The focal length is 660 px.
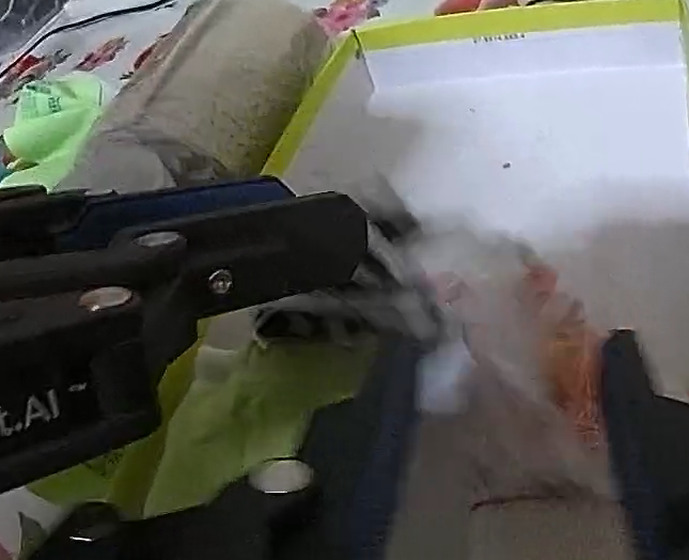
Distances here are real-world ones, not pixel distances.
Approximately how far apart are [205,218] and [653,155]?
0.169m

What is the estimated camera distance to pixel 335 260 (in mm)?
136

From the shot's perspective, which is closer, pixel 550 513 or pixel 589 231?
pixel 550 513

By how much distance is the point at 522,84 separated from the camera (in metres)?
0.266

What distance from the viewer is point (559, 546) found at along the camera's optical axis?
0.358 feet

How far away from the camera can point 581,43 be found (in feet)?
0.816

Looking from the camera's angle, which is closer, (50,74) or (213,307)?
(213,307)

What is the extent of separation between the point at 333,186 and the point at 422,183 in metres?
0.038

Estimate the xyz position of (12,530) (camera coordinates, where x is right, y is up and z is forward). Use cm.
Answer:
(-13.2, -9.8, 21.8)

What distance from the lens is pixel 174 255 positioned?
0.336ft

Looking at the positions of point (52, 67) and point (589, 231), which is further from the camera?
point (52, 67)

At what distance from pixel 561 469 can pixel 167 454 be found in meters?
0.111

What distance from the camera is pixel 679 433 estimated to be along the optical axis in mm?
85

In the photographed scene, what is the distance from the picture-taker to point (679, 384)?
0.525 feet

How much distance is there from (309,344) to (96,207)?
0.226 ft

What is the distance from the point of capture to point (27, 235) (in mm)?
143

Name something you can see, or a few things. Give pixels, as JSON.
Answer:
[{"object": "crinkly plastic packet", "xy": [538, 345]}]

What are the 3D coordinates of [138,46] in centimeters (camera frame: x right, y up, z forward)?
(-17.0, 17.5, 48.1)
